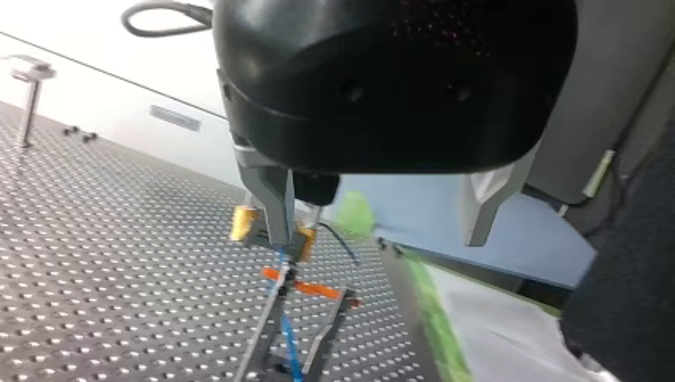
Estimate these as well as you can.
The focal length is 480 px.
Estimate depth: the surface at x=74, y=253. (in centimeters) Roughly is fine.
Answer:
~44cm
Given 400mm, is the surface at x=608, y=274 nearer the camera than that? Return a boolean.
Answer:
False
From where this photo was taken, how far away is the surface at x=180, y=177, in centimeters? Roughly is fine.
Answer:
~75cm
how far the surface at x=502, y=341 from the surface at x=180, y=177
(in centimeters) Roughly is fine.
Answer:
~53cm
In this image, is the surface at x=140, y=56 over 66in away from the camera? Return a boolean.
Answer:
False
